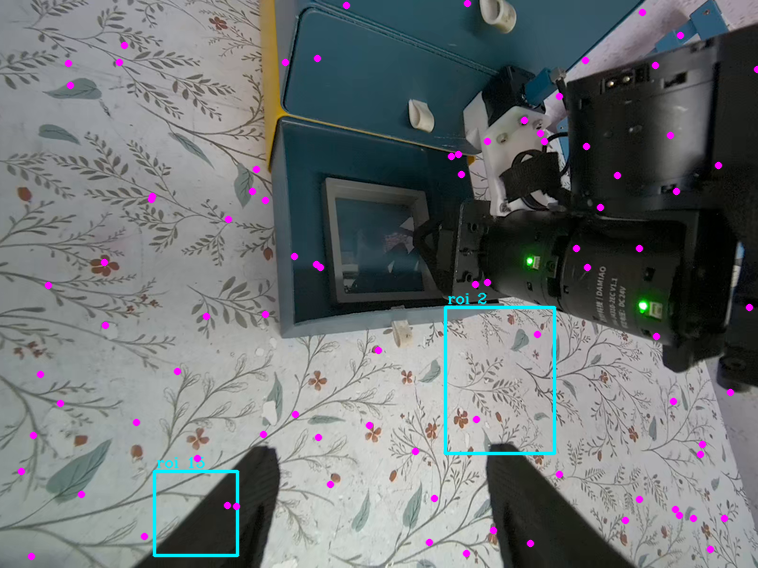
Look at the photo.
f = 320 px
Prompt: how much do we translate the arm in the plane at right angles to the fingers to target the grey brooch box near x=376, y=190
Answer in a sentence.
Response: Relative to where the gripper currently aims, the grey brooch box near x=376, y=190 lies 1.3 cm left and 2.4 cm up.

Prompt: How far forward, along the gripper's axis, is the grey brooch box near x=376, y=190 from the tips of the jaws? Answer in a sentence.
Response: The fingertips would come level with the grey brooch box near x=376, y=190 after a forward move of 24.5 cm.

